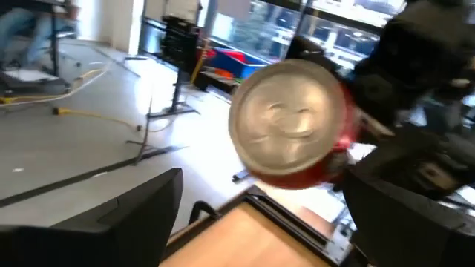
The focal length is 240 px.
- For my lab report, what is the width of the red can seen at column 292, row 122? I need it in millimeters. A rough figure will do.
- around 62 millimeters
